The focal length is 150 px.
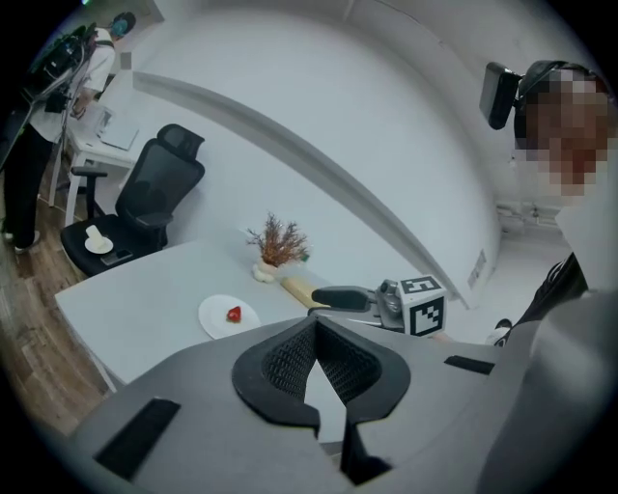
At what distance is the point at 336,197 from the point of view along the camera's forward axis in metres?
1.039

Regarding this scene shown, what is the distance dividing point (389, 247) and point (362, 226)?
0.342m

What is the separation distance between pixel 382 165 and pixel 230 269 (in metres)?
1.115

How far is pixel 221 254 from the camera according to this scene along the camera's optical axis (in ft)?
1.795

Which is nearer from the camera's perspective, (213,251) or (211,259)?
(211,259)

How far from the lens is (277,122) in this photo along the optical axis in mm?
729

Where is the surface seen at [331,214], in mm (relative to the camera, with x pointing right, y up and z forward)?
(148, 237, 1060)

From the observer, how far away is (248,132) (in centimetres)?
83.4

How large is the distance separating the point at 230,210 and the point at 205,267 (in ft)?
2.172

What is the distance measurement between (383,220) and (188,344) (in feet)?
4.341

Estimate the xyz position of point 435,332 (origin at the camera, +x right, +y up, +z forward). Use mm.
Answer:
(170, -118, 146)

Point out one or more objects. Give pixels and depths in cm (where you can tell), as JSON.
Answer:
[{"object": "plate", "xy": [217, 319], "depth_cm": 27.3}, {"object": "black office chair", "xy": [146, 194]}]

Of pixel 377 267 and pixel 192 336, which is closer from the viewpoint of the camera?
pixel 192 336

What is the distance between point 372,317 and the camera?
177mm

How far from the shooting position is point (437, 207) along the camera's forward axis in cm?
105.1

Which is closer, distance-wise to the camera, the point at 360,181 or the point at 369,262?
the point at 360,181

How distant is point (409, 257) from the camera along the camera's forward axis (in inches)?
49.91

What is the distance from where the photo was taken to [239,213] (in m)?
0.951
